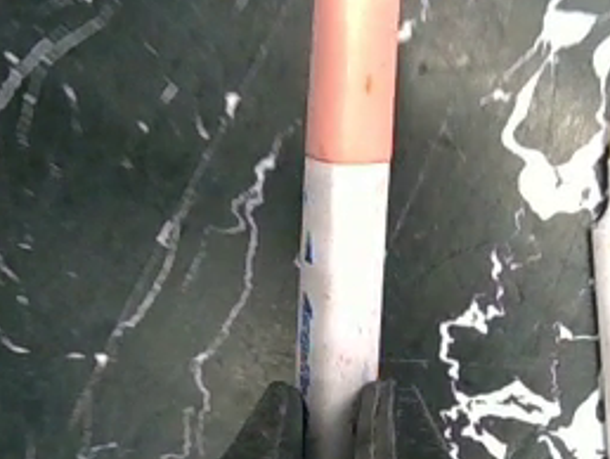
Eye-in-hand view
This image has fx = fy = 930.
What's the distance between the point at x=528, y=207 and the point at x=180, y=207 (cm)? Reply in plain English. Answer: Just about 6.9cm.
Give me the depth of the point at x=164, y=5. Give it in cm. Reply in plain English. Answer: The depth is 18.7cm.
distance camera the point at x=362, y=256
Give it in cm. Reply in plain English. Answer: Around 13.5cm.
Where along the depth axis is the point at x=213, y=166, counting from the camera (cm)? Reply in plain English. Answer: That's 18.8cm.
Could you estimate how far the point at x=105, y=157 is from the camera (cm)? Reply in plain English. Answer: Somewhere near 19.1cm.
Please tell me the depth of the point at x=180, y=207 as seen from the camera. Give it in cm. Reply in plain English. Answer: 19.0cm, roughly.
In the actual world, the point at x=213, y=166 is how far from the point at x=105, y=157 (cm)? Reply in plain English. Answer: ~2.2cm
